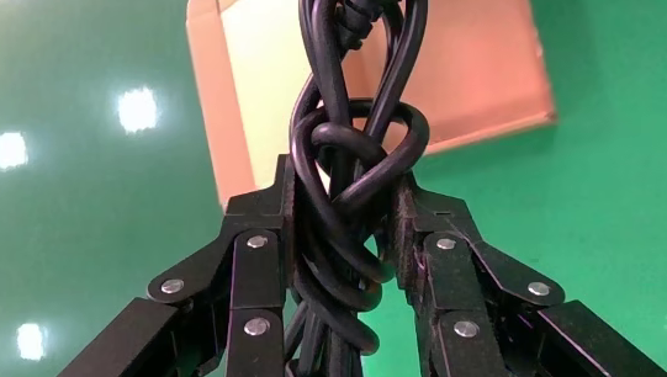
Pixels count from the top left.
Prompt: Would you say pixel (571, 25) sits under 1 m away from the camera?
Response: yes

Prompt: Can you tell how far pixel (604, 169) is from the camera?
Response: 46.9 cm

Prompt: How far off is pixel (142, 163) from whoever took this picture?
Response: 69.8 cm

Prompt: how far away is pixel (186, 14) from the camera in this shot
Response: 64.6 cm

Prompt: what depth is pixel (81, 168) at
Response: 74.9 cm

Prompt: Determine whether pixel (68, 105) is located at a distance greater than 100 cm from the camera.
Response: no

